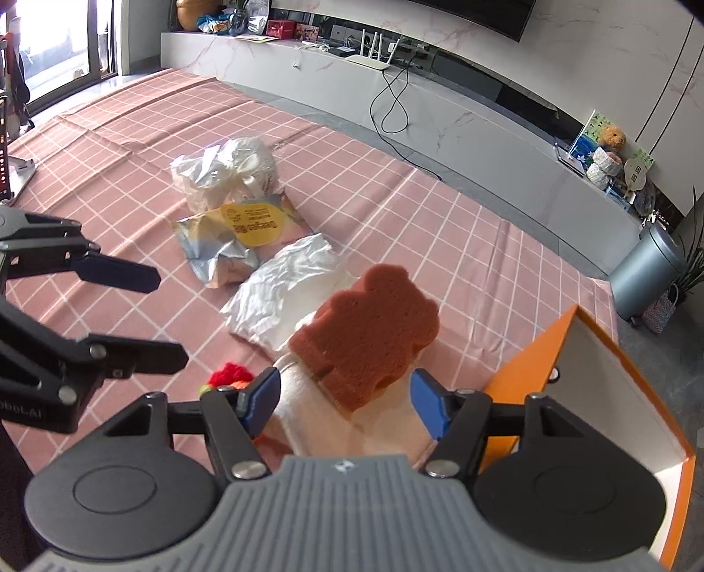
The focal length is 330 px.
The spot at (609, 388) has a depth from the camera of 19.9 cm.
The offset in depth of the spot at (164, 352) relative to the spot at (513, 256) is -27.2 cm.
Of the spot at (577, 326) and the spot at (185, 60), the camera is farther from the spot at (185, 60).
